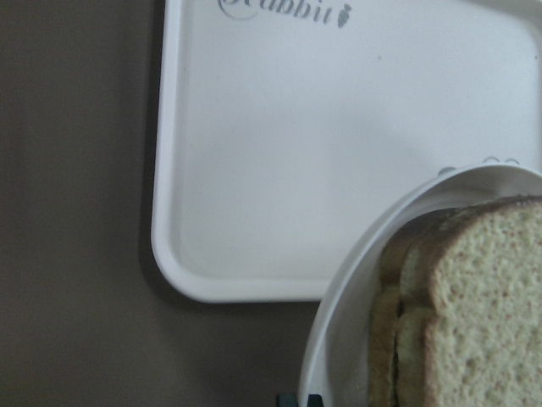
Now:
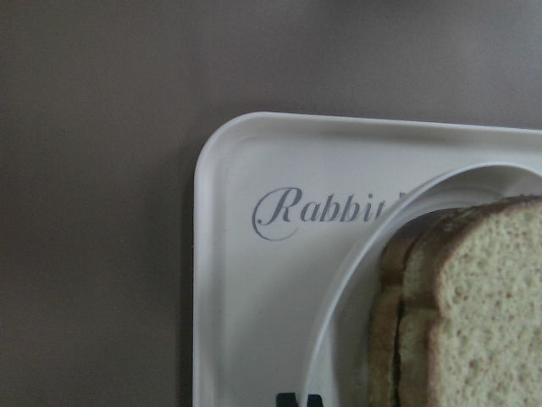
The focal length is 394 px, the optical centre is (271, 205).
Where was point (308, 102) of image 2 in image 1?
out of view
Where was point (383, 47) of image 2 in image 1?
out of view
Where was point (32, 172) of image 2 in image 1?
out of view
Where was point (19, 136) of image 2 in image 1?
out of view
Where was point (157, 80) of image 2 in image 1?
out of view
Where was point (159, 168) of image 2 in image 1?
out of view
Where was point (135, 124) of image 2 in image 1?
out of view
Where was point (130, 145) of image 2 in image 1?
out of view
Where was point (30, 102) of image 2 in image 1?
out of view
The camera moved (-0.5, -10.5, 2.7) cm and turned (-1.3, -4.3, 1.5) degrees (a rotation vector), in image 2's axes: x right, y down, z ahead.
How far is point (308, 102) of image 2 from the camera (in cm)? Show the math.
Match in image 1: out of view, so can't triangulate
Depth by eye ≈ 20.9 cm
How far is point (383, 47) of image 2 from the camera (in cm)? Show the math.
Match in image 1: out of view, so can't triangulate
Depth by eye ≈ 22.0 cm
